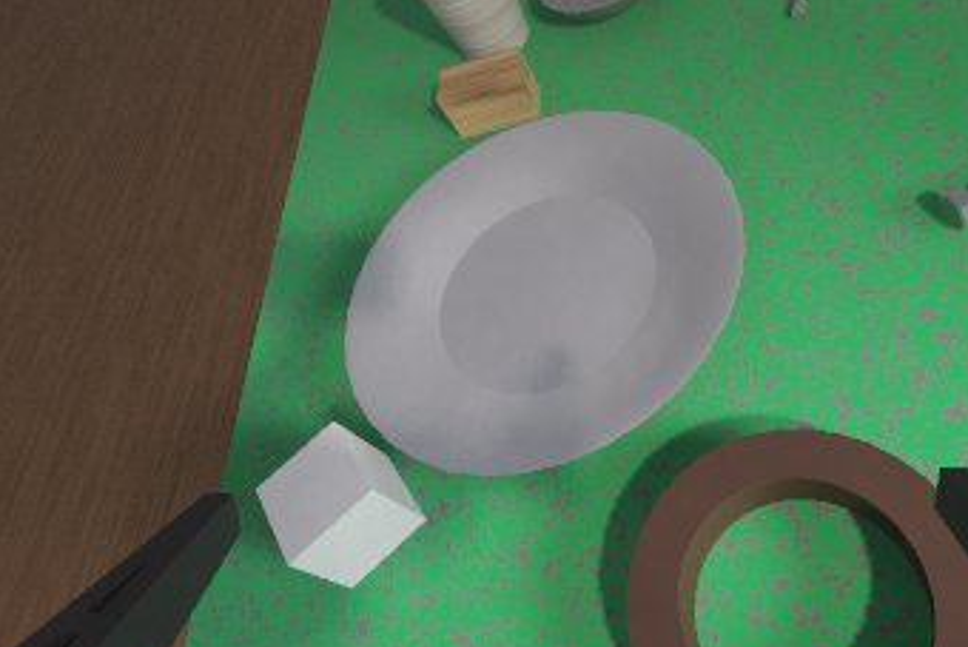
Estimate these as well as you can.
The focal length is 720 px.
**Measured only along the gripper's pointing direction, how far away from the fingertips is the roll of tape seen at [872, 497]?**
Roughly 11.2 cm.

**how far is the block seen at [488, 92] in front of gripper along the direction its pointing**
Around 34.6 cm forward.

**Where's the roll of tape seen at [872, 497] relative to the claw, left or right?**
I'm going with right.

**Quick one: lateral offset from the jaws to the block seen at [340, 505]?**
Close to 9.3 cm to the left.

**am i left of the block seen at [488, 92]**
no

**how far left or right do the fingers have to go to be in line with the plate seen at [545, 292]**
Something like 1.6 cm to the left.

